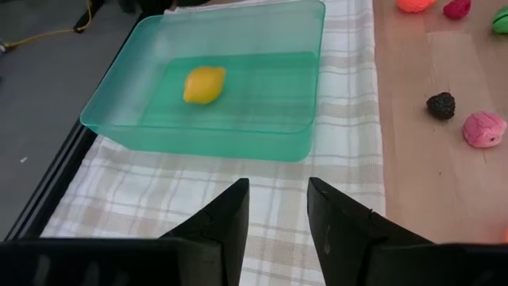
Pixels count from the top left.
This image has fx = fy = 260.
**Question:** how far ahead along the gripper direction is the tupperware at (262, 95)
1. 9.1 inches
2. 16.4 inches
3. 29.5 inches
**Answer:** 1. 9.1 inches

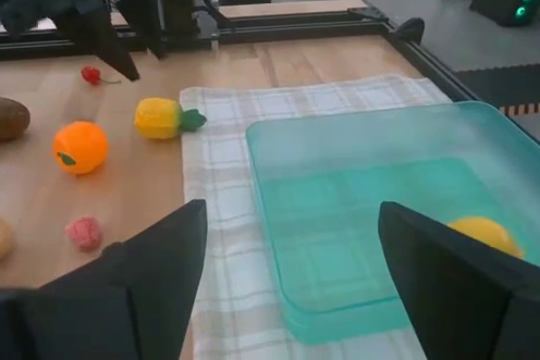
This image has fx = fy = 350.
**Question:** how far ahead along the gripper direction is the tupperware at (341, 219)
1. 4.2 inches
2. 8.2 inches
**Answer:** 2. 8.2 inches

